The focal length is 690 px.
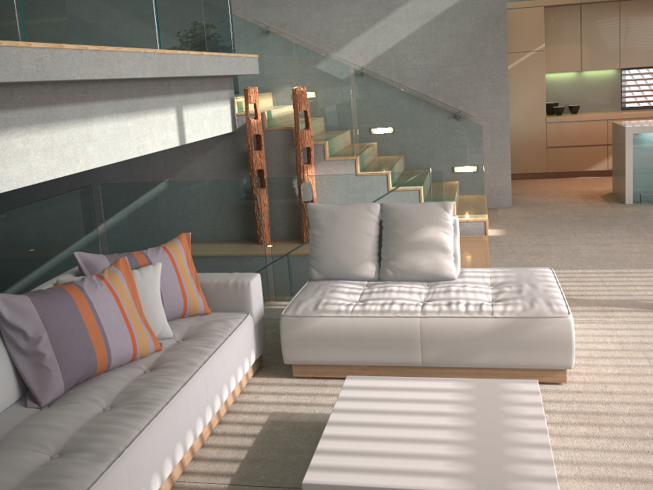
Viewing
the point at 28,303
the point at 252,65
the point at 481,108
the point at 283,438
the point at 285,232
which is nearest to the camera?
the point at 28,303

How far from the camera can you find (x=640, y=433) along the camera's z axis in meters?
3.19

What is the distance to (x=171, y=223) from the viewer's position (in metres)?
5.44

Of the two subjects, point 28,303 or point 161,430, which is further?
point 28,303

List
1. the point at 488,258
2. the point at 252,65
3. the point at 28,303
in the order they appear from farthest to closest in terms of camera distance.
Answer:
the point at 252,65 → the point at 488,258 → the point at 28,303

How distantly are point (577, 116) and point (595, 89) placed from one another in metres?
0.80

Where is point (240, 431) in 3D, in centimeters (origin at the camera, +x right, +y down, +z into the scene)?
(-42, 92, 348)

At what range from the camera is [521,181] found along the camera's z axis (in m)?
9.95

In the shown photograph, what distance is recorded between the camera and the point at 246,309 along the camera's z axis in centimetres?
400

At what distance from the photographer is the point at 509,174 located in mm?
8155

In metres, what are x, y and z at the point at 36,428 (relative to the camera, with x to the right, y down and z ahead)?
(-1.14, 0.72, 2.80)

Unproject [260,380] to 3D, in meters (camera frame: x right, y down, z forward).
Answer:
(-0.38, 0.77, 4.04)

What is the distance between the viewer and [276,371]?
4151 millimetres

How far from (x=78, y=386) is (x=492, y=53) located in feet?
20.6

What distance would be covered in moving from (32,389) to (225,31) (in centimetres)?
456

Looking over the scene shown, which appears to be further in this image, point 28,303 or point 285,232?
point 285,232

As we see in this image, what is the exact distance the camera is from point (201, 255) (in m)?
5.45

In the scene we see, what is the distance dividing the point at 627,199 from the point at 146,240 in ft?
18.1

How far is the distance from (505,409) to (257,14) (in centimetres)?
658

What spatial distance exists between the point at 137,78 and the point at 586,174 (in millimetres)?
7356

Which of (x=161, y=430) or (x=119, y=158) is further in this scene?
(x=119, y=158)

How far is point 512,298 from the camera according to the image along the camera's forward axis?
3879 millimetres

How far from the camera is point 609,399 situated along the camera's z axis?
3.52 metres
